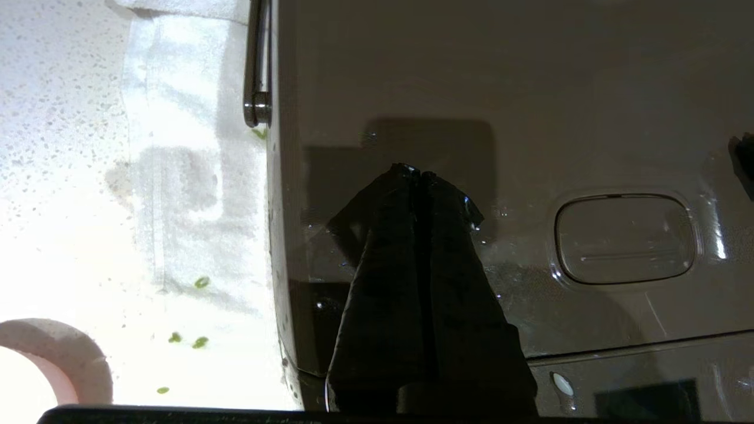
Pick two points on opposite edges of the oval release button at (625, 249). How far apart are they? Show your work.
Actual span ≈ 4.4 cm
Endpoints: (622, 194), (627, 283)
Span in pixels = sqrt((627 - 622)^2 + (283 - 194)^2) = 89 px
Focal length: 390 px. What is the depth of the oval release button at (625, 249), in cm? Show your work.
Distance = focal length * actual span / span in pixels = 390 * 4.4 / 89 = 19.3 cm
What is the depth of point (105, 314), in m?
0.280
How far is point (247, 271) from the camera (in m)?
0.305
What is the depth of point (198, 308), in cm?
29.3
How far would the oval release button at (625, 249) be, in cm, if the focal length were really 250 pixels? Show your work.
Distance = focal length * actual span / span in pixels = 250 * 4.4 / 89 = 12.4 cm
